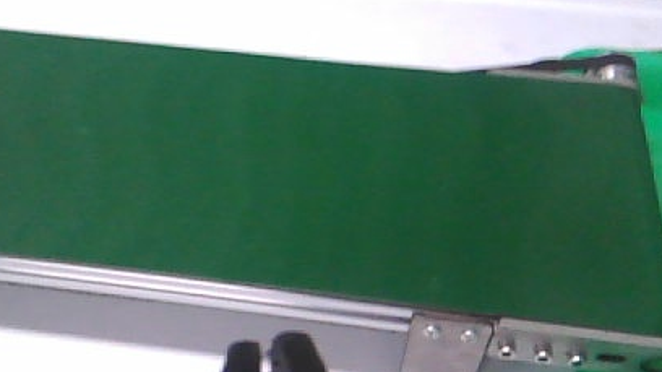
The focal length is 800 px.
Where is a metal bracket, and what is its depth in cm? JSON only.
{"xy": [447, 346], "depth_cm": 35.6}
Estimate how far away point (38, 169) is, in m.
0.391
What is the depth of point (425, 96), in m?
0.419
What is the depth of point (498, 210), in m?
0.373
